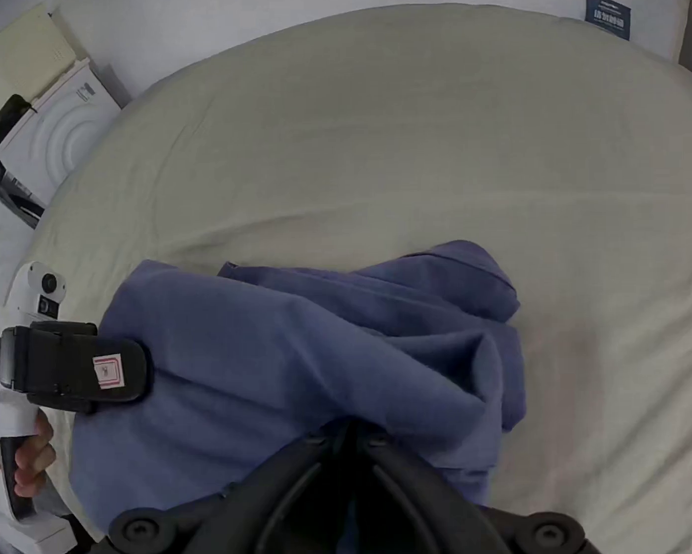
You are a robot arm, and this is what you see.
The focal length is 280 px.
(1) How far from the camera would you say pixel (510,419) is, in inches? Round it. Don't use digits.
Solution: Four inches
(2) How far from the camera would you say pixel (542,139) is, in inches? Round it. Don't use digits.
Solution: Six inches
(3) How far from the camera would you say pixel (519,488) is, in inches? Round it. Don't use digits.
Solution: Three inches
(4) How far from the camera would you say pixel (338,336) is, in inches? Round it. Don't use digits.
Solution: Four inches
(5) How far from the camera would you say pixel (439,258) is, in inches? Round it. Don't use digits.
Solution: Five inches
(6) How far from the camera would you say pixel (464,472) is, in inches? Round it. Don't use digits.
Solution: Three inches
